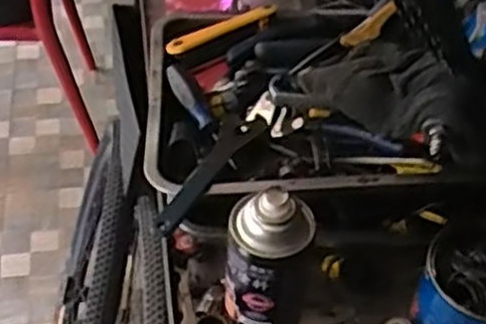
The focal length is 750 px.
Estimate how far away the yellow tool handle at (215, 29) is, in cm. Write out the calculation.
Endpoints: (165, 52), (274, 6)
Actual size ≈ 12.6 cm
Apparent size = √((274 − 165)² + (52 − 6)²) = 118 px
Distance = focal length × actual size ÷ apparent size = 750 × 12.6 ÷ 118 = 80.1 cm
